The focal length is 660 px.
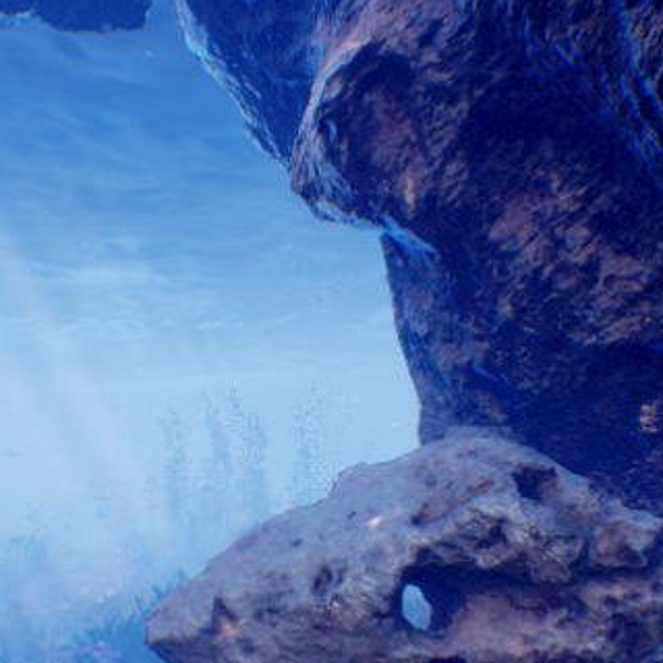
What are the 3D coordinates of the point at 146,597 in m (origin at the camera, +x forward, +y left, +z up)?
(20.26, 6.12, -8.78)

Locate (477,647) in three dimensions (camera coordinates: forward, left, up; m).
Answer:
(4.28, -1.01, -2.17)

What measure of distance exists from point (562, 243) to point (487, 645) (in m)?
2.64

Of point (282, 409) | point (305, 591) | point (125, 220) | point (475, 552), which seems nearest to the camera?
point (475, 552)

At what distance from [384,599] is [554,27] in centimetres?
340

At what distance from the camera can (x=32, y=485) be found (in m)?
62.0

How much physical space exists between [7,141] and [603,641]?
16.0m

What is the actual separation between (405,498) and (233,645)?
181cm

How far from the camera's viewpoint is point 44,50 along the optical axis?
41.5 ft

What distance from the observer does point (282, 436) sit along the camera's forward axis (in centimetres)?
6832

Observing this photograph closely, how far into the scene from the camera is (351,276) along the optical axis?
28938 millimetres

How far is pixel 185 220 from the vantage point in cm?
2123

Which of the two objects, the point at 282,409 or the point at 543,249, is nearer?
the point at 543,249

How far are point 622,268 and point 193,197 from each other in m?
16.8

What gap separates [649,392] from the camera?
4448 millimetres

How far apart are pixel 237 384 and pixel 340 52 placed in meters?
63.6

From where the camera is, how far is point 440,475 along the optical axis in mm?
5044

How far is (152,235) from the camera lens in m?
22.3

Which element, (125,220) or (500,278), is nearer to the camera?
(500,278)

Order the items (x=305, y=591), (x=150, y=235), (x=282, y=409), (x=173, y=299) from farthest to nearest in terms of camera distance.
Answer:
(x=282, y=409), (x=173, y=299), (x=150, y=235), (x=305, y=591)

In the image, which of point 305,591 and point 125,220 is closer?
point 305,591

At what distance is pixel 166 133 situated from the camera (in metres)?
15.9

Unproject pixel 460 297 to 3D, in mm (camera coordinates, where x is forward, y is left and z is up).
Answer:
(5093, -939, 200)
